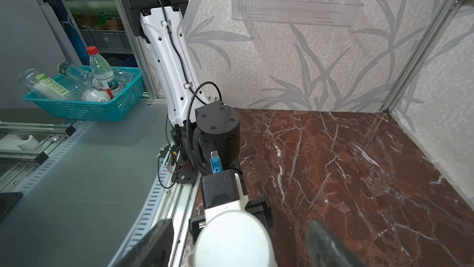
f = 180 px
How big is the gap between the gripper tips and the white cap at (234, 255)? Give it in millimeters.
13 millimeters
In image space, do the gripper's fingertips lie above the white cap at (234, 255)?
yes
